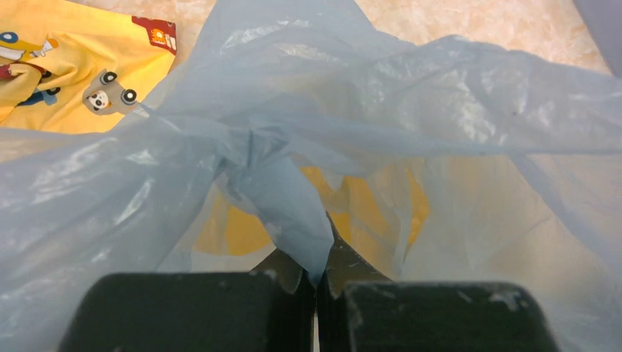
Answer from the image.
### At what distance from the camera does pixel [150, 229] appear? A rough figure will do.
Approx. 15 centimetres.

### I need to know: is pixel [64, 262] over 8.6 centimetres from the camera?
Yes.

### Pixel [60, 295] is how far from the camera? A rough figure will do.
Approx. 15 centimetres.

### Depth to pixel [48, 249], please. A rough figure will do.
Approx. 15 centimetres.

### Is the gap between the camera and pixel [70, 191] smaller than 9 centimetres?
No.

